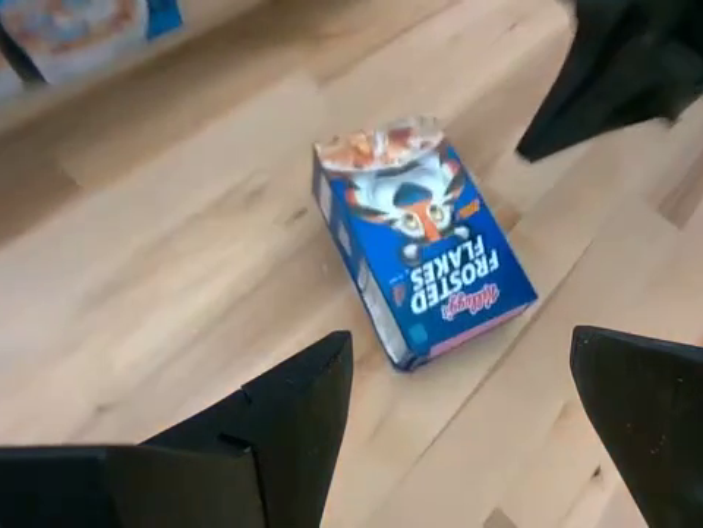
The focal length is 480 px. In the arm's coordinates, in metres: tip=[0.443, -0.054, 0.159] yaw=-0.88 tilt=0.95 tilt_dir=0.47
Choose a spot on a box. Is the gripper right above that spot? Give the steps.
Box: pixel (421, 241)
Spot straight below the gripper: (351, 464)
Gap right in the image: about 0.017 m
Gap up in the image: about 0.095 m
Image right, in the arm's axes = (cos(yaw), sin(yaw)) = (cos(-0.88), sin(-0.88)) = (0.637, -0.771)
Image up, in the arm's axes = (-sin(yaw), cos(yaw)) = (0.771, 0.637)
Move = gap right * image right + gap up * image up = 0.017 * (0.637, -0.771) + 0.095 * (0.771, 0.637) = (0.084, 0.047) m
Goal = tip + move = (0.443, -0.054) + (0.084, 0.047) = (0.527, -0.007) m
Length of the move = sqrt(0.084^2 + 0.047^2) = 0.096 m
Lined up (within 0.02 m)? 0.096 >= 0.02, so no
